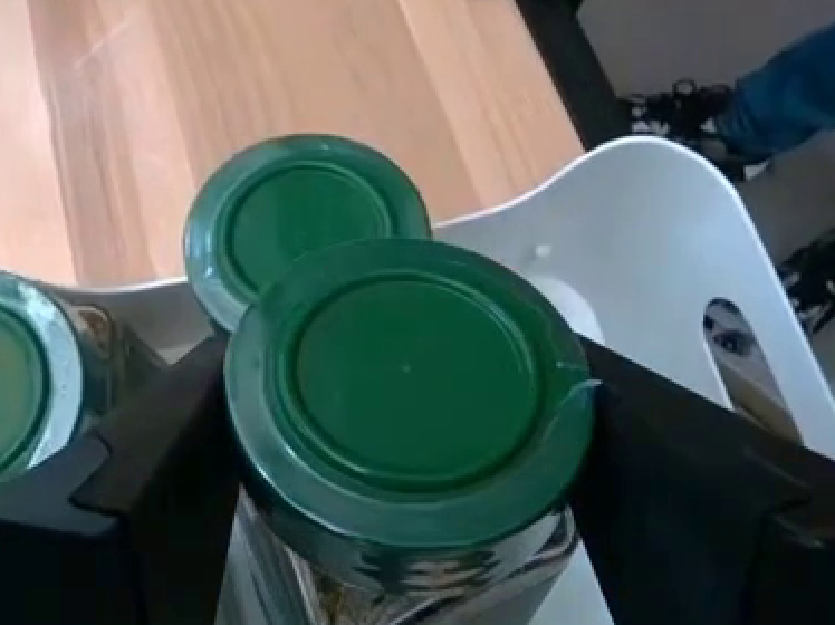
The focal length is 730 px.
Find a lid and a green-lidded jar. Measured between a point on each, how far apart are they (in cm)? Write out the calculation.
Lid: pixel (306, 193), depth: about 12.4 cm
Green-lidded jar: pixel (407, 364), depth: about 8.6 cm
Gap across the image: about 2.6 cm
Depth gap = 12.4 - 8.6 = 3.8 cm
Distance = sqrt(gap across the image^2 + depth gap^2) = sqrt(2.6^2 + 3.8^2) = 4.6 cm
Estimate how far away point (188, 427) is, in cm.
7.4
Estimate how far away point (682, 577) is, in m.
0.067
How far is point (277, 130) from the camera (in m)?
0.265
